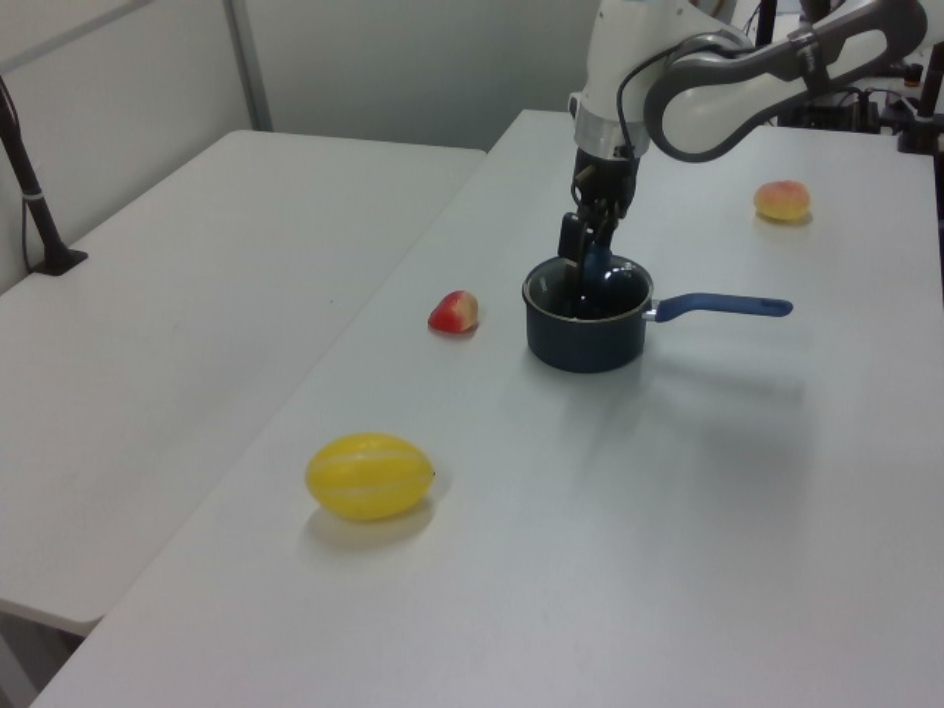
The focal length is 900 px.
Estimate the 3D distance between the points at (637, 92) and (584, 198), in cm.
14.7
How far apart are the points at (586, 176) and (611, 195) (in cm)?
3.7
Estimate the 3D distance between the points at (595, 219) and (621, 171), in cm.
7.2
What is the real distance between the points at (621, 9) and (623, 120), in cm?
11.9
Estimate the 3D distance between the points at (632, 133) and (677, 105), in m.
0.130
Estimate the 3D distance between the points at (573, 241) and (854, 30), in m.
0.379
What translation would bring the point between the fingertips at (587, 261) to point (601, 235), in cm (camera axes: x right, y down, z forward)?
1.9, -3.6, 1.4
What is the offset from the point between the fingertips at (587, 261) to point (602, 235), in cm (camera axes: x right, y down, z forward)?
2.1, -3.6, 1.2
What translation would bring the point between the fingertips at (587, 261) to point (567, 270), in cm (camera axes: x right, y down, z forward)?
-3.1, 1.5, -4.2
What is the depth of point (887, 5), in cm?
79.6
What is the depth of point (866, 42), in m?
0.811
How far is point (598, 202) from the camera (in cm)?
107.0
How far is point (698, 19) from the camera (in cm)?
92.9
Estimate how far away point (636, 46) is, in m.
0.931
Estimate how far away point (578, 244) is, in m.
1.072
